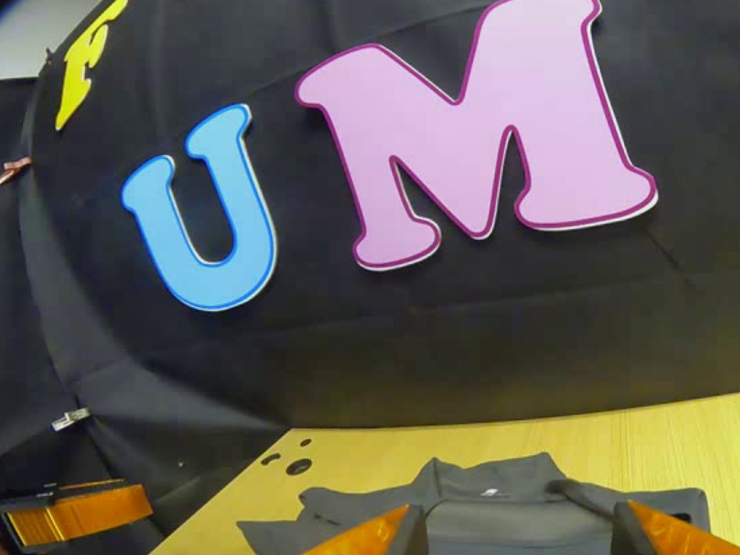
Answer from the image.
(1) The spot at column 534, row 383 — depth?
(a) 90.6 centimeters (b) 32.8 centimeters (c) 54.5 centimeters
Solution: c
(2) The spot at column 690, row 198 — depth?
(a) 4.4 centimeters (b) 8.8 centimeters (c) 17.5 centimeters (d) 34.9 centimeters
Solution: d
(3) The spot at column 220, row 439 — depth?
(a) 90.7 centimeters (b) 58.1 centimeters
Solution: a
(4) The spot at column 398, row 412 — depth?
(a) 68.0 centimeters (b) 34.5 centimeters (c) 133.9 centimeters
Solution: a
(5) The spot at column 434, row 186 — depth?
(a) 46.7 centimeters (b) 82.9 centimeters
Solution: a
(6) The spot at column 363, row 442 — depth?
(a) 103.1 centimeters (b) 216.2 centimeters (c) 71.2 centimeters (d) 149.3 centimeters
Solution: c
